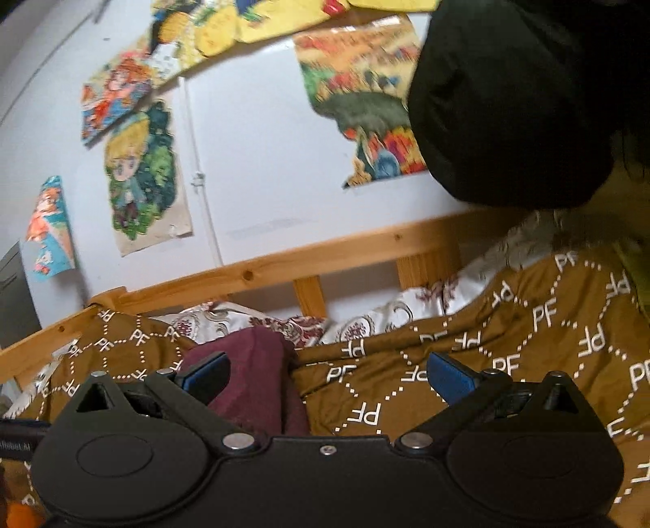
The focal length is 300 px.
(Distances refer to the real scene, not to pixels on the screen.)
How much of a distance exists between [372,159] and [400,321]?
32.5 cm

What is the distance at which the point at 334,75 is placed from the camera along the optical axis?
0.532m

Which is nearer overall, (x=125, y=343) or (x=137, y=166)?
(x=125, y=343)

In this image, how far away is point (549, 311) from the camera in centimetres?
26.6

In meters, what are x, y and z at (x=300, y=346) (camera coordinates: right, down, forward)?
(-0.050, 0.115, 0.514)

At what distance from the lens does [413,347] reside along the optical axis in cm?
36.0

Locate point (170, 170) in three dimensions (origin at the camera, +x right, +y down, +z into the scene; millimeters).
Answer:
(-385, -264, 629)

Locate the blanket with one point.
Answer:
(507, 365)

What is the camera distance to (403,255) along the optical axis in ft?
1.760

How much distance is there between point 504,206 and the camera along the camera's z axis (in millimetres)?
310

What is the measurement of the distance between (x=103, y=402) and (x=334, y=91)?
0.641m

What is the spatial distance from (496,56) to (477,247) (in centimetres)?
36.9

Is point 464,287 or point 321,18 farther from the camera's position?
point 321,18

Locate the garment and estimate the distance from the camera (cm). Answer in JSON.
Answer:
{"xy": [252, 373], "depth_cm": 34.3}

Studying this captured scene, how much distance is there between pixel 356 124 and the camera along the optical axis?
21.92 inches

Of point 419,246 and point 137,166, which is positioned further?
point 137,166

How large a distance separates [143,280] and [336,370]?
626 mm

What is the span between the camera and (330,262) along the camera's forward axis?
559 mm

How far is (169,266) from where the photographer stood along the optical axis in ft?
2.262
